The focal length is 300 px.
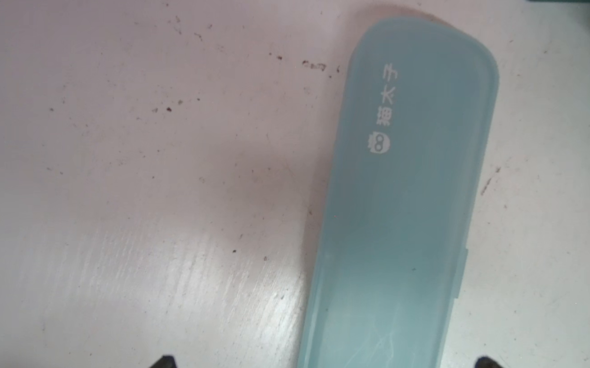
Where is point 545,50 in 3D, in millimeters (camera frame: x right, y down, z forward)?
(139, -69, 159)

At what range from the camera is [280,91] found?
0.15 m

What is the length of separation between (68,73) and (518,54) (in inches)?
8.86

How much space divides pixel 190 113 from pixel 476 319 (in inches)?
7.44

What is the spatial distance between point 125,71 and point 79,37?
0.89 inches

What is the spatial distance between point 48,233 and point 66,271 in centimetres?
1.9

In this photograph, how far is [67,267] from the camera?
153 millimetres

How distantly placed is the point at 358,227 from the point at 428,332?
0.06 m

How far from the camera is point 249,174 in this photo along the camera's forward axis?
6.11 inches

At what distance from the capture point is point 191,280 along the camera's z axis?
0.512 feet

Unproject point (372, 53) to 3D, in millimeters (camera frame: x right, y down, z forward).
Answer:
(36, -55, 138)

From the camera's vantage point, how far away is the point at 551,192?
6.39 inches

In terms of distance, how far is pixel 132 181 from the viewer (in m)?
0.15

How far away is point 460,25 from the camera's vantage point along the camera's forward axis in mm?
157

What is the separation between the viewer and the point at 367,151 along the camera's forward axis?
0.459ft

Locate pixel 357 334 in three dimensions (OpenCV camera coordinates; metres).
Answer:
(0.032, 0.071, 0.145)

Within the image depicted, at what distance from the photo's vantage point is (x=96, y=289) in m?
0.15

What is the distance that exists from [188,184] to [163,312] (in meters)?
0.06
